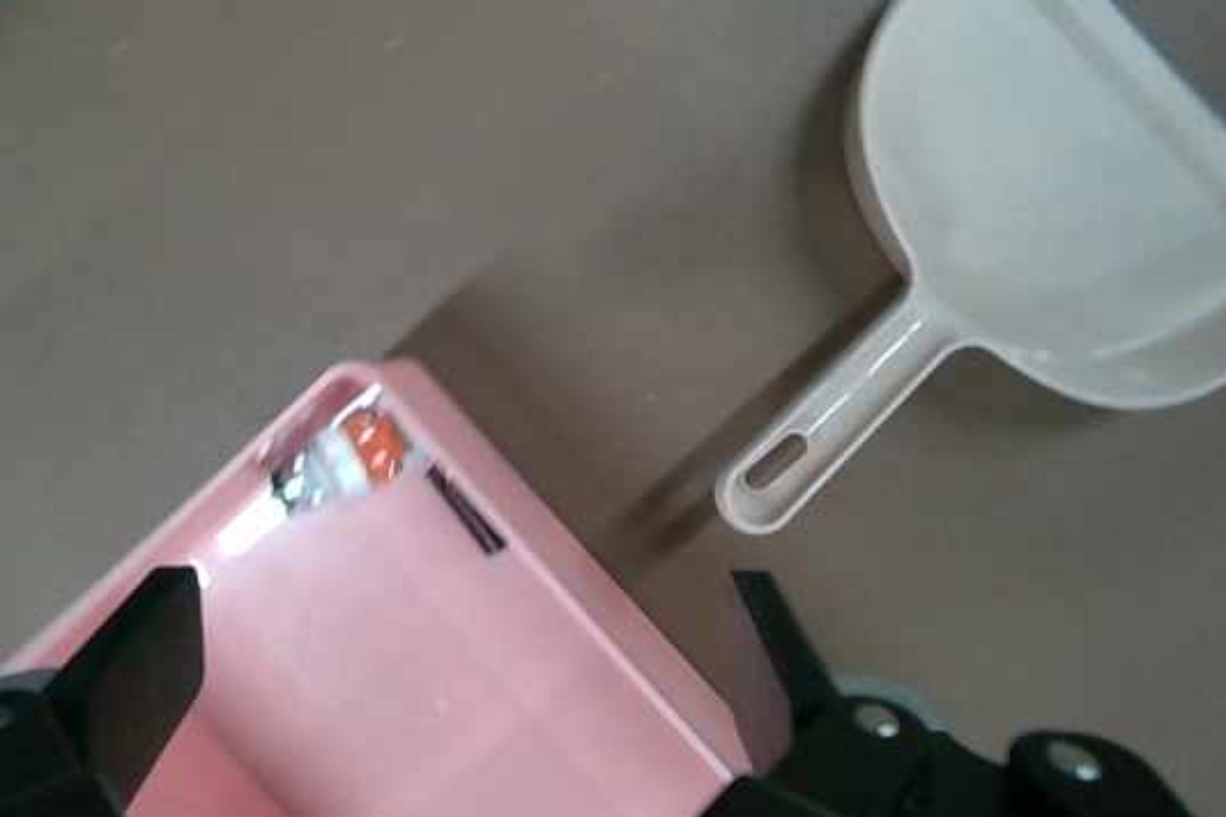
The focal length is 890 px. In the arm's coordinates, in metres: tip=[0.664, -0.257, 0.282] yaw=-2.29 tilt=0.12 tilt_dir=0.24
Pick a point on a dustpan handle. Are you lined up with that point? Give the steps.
Dustpan handle: at (822, 426)
Where the gripper would land: (555, 396)
Error right in the picture ≈ 0.129 m
Error up in the picture ≈ -0.016 m
Picture right, in the arm's axes = (cos(yaw), sin(yaw)) = (cos(-2.29), sin(-2.29)) = (-0.659, -0.752)
Picture up, in the arm's axes = (-sin(yaw), cos(yaw)) = (0.752, -0.659)
Move = error right × picture right + error up × picture up = 0.129 × (-0.659, -0.752) + (-0.016) × (0.752, -0.659) = (-0.097, -0.086) m
Goal = tip + move = (0.664, -0.257) + (-0.097, -0.086) = (0.567, -0.343) m
Distance to move = √((-0.097)² + (-0.086)²) = 0.130 m
Lined up (within 0.02 m)? 0.130 ≥ 0.02, so no
